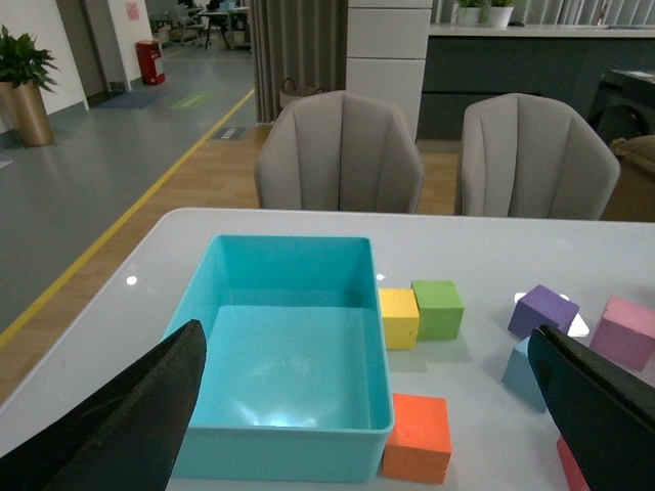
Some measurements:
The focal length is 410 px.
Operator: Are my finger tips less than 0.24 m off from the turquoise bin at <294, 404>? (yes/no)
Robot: No.
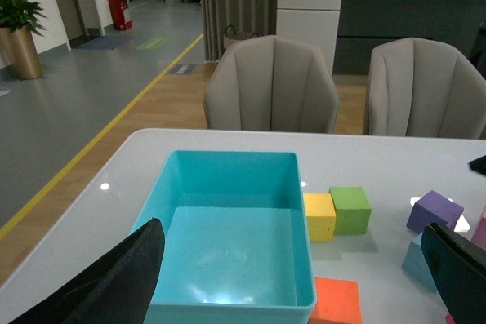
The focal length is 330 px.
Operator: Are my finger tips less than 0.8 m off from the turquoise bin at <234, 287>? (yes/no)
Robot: Yes.
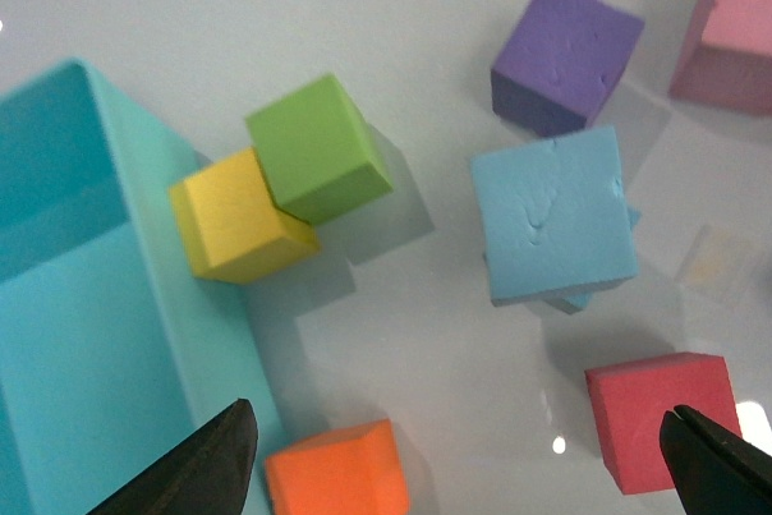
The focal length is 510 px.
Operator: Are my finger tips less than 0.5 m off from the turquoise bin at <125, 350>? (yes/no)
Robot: Yes.
